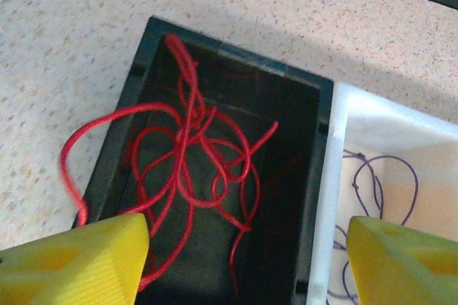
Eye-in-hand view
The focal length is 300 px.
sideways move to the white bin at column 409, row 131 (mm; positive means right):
119
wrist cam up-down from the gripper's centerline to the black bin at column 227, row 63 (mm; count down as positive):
-24
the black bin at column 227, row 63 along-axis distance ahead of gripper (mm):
107
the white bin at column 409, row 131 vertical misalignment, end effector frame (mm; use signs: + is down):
30
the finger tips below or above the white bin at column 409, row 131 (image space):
below
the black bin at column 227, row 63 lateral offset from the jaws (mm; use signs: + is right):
-12
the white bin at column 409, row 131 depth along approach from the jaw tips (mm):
124
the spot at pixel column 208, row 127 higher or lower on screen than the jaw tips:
higher
